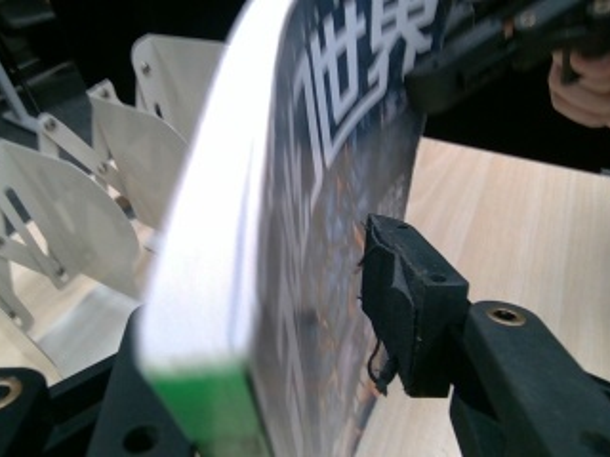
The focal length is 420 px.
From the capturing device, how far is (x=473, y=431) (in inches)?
2.60

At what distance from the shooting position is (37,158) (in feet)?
0.814

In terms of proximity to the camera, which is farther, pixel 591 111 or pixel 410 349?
pixel 591 111

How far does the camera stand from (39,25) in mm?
1741

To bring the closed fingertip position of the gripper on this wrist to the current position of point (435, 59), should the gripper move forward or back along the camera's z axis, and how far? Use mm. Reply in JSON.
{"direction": "forward", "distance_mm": 56}

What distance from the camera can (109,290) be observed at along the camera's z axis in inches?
14.00

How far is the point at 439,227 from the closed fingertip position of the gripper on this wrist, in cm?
31.3

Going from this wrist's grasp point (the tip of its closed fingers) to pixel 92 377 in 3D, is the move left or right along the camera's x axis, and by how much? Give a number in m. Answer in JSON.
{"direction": "left", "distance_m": 0.036}

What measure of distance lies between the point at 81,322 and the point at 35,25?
197.9 centimetres

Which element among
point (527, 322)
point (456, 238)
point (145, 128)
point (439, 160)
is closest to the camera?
point (527, 322)

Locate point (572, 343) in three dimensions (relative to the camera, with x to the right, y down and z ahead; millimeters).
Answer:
(194, 84, 315)

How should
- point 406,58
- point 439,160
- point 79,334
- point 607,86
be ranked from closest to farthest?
point 406,58 → point 607,86 → point 79,334 → point 439,160

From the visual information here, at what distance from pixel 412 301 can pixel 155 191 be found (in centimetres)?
29.9

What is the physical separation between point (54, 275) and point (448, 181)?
15.25 inches

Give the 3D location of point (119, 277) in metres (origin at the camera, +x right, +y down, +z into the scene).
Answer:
(-0.147, 0.039, 0.317)

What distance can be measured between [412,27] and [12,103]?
2.095 m

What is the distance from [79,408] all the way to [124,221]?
0.200 meters

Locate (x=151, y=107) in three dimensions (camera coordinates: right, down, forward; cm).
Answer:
(-13.5, -10.7, 35.5)

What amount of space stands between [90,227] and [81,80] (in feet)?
7.369

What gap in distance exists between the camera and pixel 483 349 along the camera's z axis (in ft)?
0.222

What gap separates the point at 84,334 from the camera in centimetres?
32.4

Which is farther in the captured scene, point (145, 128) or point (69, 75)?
point (69, 75)

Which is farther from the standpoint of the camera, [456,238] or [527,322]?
[456,238]

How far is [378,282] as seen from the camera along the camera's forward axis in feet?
0.318

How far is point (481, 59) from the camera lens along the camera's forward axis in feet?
0.558

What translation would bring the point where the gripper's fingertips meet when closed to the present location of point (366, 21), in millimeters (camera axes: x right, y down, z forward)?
(19, -74, 20)

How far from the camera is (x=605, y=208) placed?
0.415 meters
